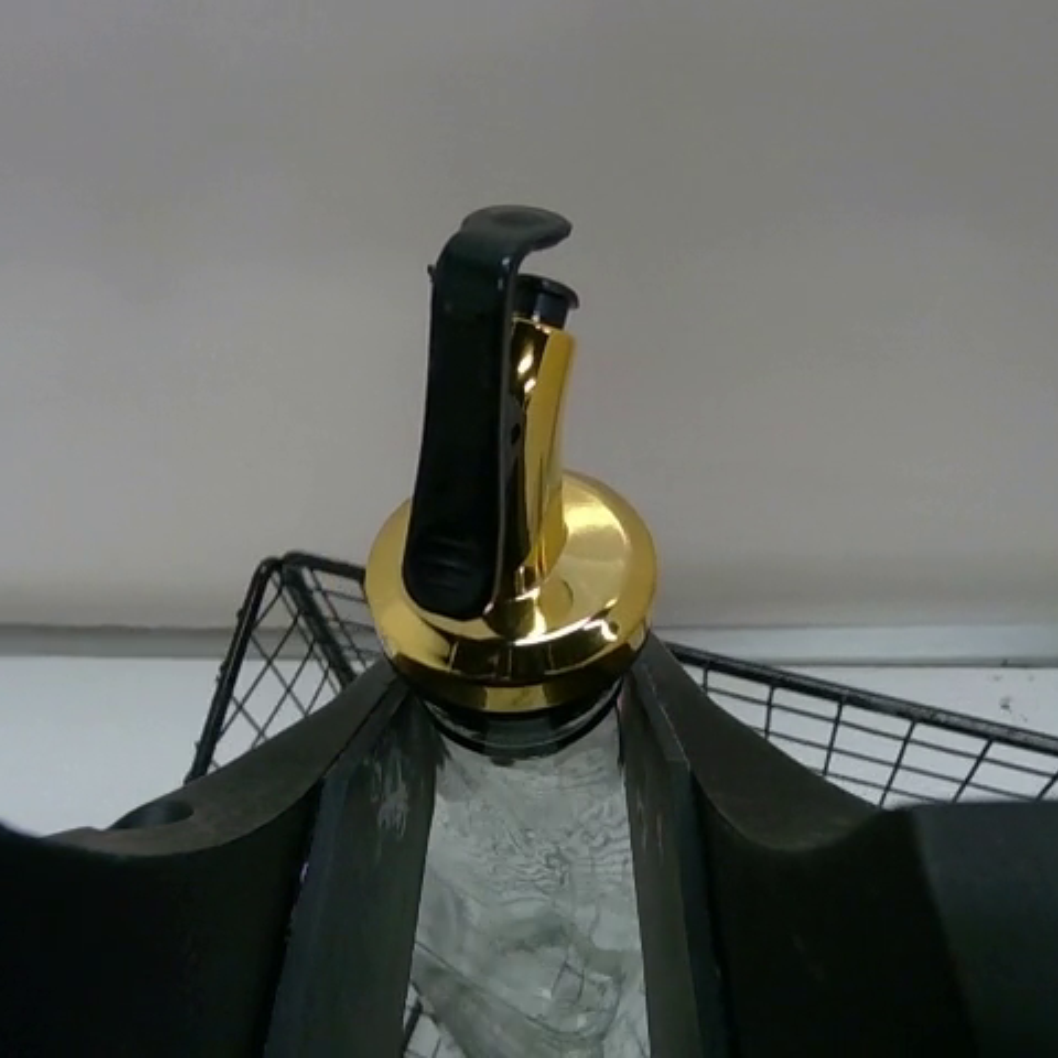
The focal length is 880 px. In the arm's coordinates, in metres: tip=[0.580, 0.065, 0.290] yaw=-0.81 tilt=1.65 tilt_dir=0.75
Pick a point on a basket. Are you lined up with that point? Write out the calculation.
Basket: pixel (283, 677)
Where the gripper would land, going straight down: (625, 1048)
Offset right in the picture ≈ -0.172 m
Offset up in the picture ≈ 0.180 m
Picture right, in the arm's axes = (cos(yaw), sin(yaw)) = (cos(-0.81), sin(-0.81)) = (0.689, -0.724)
Picture up, in the arm's axes = (-sin(yaw), cos(yaw)) = (0.724, 0.689)
Move = offset right · picture right + offset up · picture up = -0.172 · (0.689, -0.724) + 0.180 · (0.724, 0.689) = (0.012, 0.249) m
New position = tip + move = (0.580, 0.065) + (0.012, 0.249) = (0.592, 0.314) m
Distance to move = √(0.012² + 0.249²) = 0.249 m
Lined up (within 0.02 m)? 0.249 ≥ 0.02, so no
